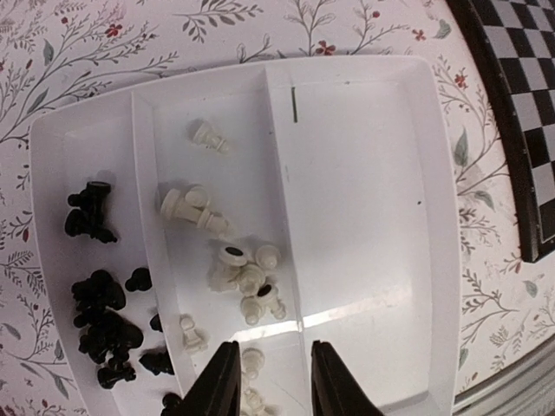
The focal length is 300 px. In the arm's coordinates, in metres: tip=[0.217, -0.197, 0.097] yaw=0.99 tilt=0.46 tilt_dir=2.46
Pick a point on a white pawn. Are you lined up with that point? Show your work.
White pawn: pixel (195, 344)
Going straight down, the gripper lands at: (269, 288)
Offset right in the image ≈ -0.049 m
Offset up in the image ≈ -0.040 m
Image right, in the arm's axes = (cos(yaw), sin(yaw)) = (cos(0.99), sin(0.99)) = (0.549, 0.836)
Image up, in the arm's axes = (-sin(yaw), cos(yaw)) = (-0.836, 0.549)
Move = offset right · image right + offset up · image up = -0.049 · (0.549, 0.836) + (-0.040) · (-0.836, 0.549) = (0.007, -0.063) m
Target = tip + move = (0.217, -0.197) + (0.007, -0.063) = (0.224, -0.260) m
Distance to move = √(0.007² + (-0.063)²) = 0.063 m
Lined up (within 0.02 m)? 0.063 ≥ 0.02, so no
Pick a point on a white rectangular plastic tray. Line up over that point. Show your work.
White rectangular plastic tray: pixel (343, 185)
Going straight down, the gripper lands at: (269, 288)
Offset right in the image ≈ 0.048 m
Offset up in the image ≈ 0.065 m
Image right, in the arm's axes = (cos(yaw), sin(yaw)) = (cos(0.99), sin(0.99)) = (0.549, 0.836)
Image up, in the arm's axes = (-sin(yaw), cos(yaw)) = (-0.836, 0.549)
Move = offset right · image right + offset up · image up = 0.048 · (0.549, 0.836) + 0.065 · (-0.836, 0.549) = (-0.028, 0.076) m
Target = tip + move = (0.217, -0.197) + (-0.028, 0.076) = (0.189, -0.121) m
Distance to move = √((-0.028)² + 0.076²) = 0.081 m
Lined up already (within 0.02 m)? 0.081 ≥ 0.02, so no
